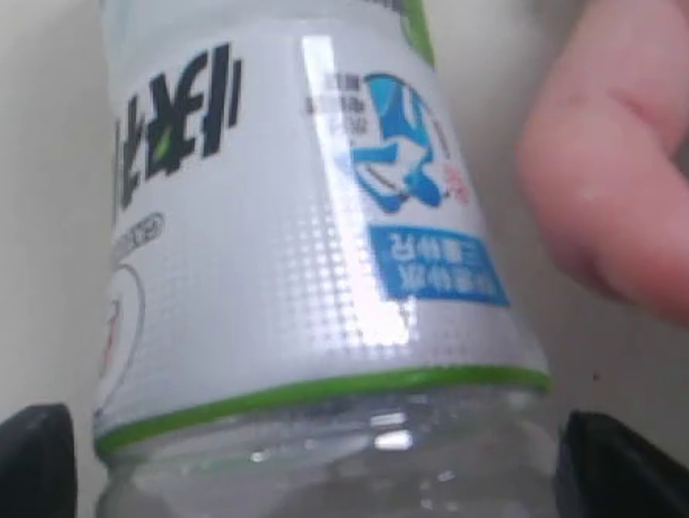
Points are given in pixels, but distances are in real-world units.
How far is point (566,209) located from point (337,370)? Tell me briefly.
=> Going straight from point (566,209) to point (337,370) covers 35 millimeters.
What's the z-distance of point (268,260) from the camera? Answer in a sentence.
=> Relative to the camera, point (268,260) sits at a depth of 92 millimeters.
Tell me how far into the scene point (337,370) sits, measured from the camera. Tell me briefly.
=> From the lens, point (337,370) is about 87 millimeters away.
